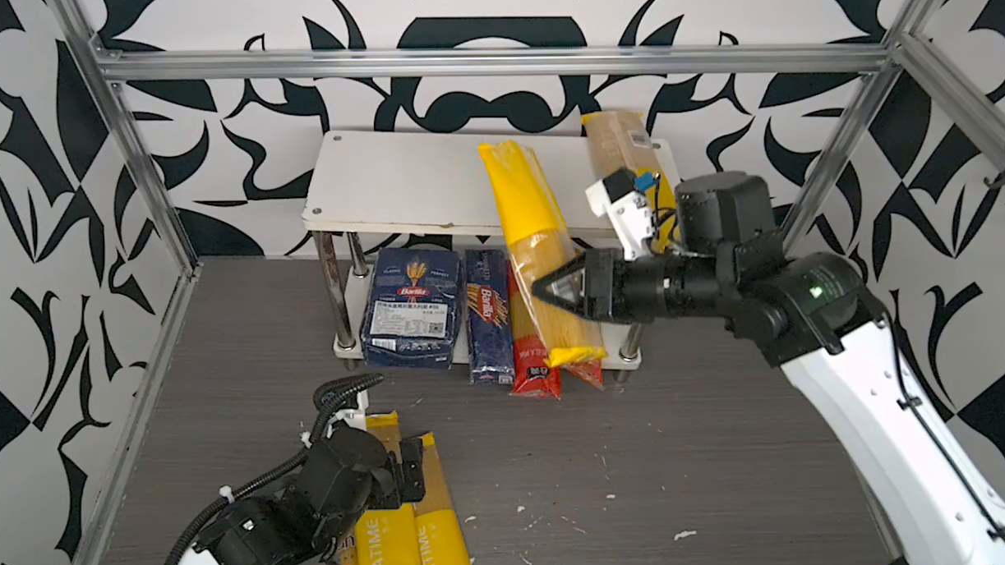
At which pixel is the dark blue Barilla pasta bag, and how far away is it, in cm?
(411, 294), 99.6 cm
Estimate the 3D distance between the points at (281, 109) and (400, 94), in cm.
20.2
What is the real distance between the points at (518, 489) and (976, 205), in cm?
71.5
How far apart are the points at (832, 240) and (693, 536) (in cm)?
60.6
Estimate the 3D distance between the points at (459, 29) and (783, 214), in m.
0.713
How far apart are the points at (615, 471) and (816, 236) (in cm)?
62.1
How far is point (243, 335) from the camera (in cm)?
120.3
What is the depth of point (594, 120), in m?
0.910
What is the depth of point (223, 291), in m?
1.223
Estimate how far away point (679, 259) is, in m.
0.551
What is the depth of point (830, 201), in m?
1.122
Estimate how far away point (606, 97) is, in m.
1.018
